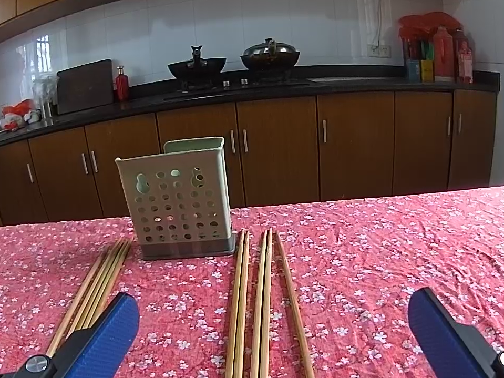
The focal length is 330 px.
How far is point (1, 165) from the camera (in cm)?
134.0
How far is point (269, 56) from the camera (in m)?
1.54
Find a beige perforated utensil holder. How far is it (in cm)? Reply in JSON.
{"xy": [176, 190], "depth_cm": 37.6}
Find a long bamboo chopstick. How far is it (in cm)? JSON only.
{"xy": [264, 242], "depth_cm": 43.4}
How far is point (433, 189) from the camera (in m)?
1.73
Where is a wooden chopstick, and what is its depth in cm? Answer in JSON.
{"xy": [290, 289], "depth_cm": 33.6}
